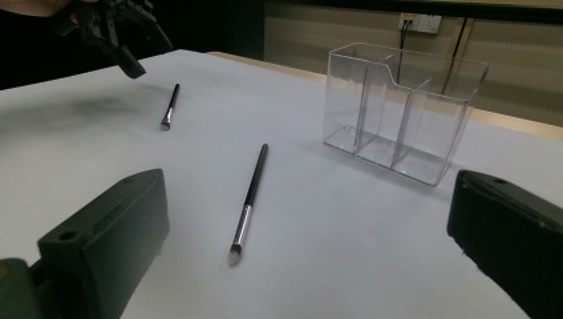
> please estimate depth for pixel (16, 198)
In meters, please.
approximately 0.254 meters
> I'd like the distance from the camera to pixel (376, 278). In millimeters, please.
approximately 187 millimeters
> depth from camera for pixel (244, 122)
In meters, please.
approximately 0.375 meters
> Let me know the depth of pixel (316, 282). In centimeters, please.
approximately 18.6 centimeters
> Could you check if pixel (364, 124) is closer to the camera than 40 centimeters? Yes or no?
yes
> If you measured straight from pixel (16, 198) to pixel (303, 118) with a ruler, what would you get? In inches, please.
approximately 12.1 inches
